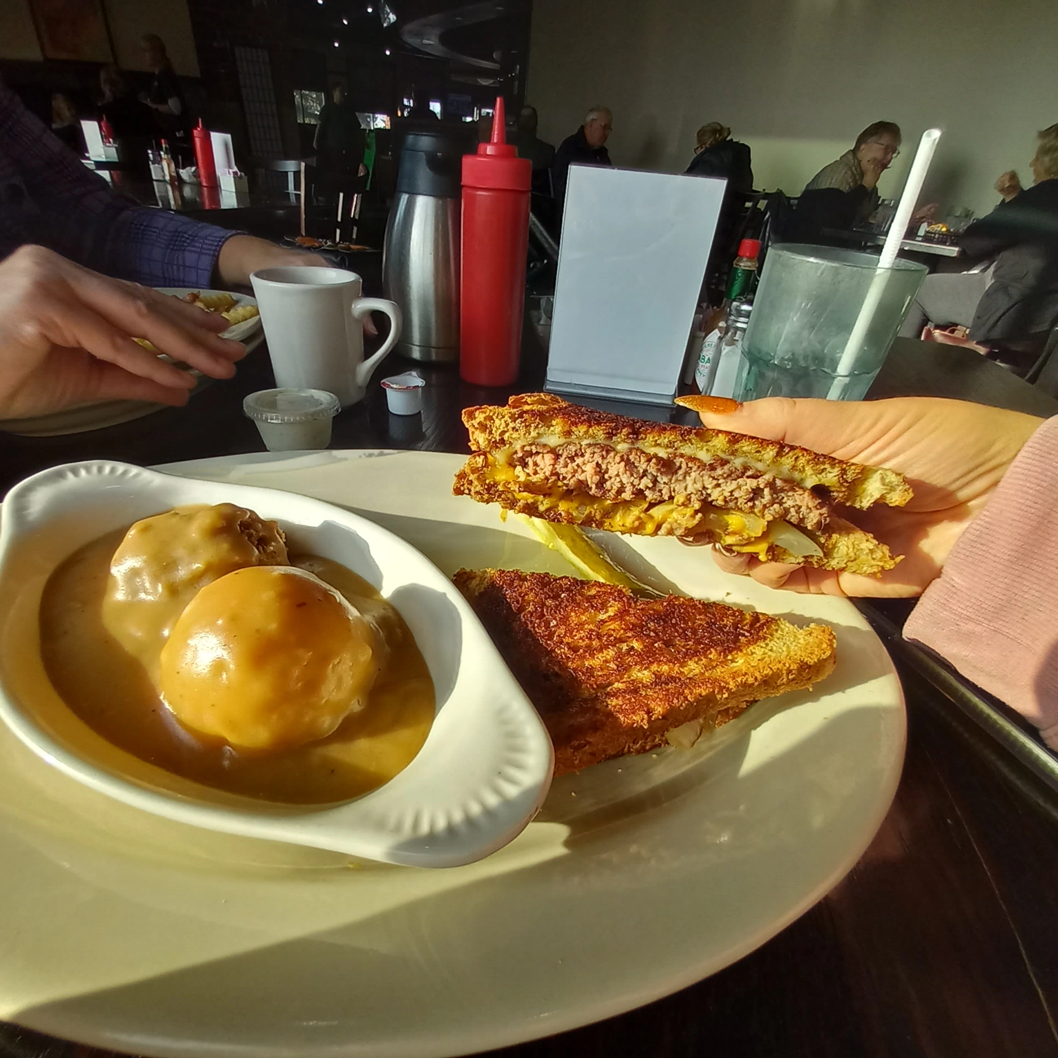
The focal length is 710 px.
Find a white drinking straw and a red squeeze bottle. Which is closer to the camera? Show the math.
White drinking straw: at (886, 260), depth ≈ 44.4 cm
Red squeeze bottle: at (493, 259), depth ≈ 52.1 cm
Compare the depths: 44.4 < 52.1
Closer: white drinking straw
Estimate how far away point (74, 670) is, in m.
0.267
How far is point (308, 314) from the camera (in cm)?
45.8
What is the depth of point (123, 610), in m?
0.283
